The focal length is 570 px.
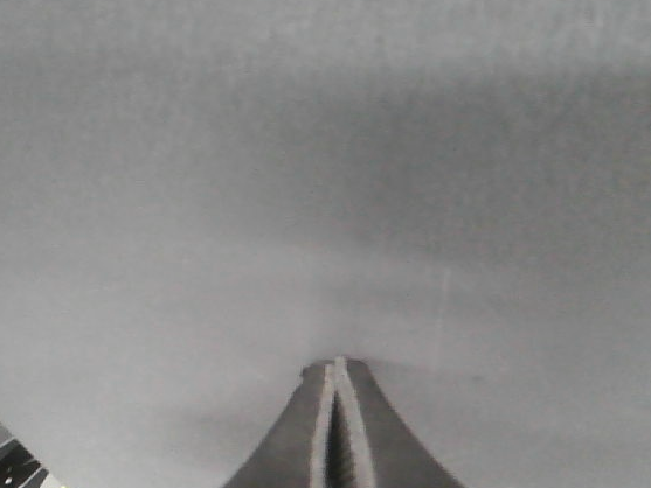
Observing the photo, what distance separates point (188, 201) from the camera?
0.343 feet

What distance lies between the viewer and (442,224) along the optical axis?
94 millimetres

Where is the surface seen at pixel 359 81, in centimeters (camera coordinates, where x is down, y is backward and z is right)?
(-2.3, -8.1, 0.5)

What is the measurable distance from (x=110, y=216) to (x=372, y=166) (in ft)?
0.18

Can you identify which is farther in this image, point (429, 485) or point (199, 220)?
point (199, 220)

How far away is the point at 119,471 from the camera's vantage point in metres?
0.20

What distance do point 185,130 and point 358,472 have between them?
0.06 meters

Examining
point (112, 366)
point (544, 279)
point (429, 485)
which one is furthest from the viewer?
point (112, 366)

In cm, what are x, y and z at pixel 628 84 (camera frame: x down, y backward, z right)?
(-2.0, -7.2, 3.8)

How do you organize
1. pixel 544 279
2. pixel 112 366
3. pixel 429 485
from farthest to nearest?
pixel 112 366, pixel 544 279, pixel 429 485

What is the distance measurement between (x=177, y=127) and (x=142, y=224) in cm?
2.6

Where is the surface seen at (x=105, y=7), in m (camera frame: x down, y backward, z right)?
(-0.034, -0.083, -0.031)

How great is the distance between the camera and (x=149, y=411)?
6.46 inches

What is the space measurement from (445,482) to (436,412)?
0.198ft

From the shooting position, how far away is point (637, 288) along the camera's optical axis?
9.3 cm

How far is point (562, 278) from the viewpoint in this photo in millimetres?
95

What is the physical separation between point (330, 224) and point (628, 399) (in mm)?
69

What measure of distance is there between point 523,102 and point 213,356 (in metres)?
0.09

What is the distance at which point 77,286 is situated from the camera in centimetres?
13.0

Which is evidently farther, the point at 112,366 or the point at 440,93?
the point at 112,366

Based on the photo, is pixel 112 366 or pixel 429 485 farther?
pixel 112 366

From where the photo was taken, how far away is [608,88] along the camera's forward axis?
0.240 feet

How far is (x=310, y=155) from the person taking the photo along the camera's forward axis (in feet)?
0.30
